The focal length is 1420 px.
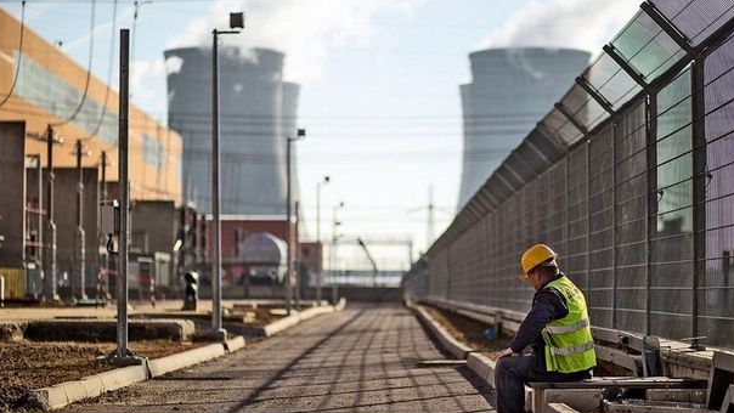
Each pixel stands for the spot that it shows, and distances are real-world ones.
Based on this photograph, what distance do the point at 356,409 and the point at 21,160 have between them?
3537 cm

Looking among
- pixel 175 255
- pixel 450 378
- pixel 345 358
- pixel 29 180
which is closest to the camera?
pixel 450 378

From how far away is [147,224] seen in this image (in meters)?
76.0

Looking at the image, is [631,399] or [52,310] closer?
[631,399]

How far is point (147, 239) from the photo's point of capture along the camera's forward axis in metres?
73.4

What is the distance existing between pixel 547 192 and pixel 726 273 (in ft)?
36.0

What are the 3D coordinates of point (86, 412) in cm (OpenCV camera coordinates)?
(-242, 178, 1226)

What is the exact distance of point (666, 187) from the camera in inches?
482

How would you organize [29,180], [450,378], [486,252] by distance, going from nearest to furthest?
[450,378] < [486,252] < [29,180]

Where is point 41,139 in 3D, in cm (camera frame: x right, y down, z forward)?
(-1159, -241, 5069)

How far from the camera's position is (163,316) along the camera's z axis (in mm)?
34403

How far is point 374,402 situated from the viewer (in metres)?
13.4

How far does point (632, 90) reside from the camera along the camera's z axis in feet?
44.4

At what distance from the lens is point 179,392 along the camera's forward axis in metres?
14.9

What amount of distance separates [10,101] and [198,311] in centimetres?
2180

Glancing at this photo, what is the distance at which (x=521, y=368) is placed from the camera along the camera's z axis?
1070 cm

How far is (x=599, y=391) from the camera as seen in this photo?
10319 millimetres

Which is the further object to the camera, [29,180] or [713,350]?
[29,180]

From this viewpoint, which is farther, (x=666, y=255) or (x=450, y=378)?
(x=450, y=378)

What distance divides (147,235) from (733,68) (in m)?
65.4

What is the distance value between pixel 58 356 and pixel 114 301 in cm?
3527

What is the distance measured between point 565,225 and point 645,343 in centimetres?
737

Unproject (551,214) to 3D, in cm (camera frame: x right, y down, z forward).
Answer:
(264, 11, 2039)
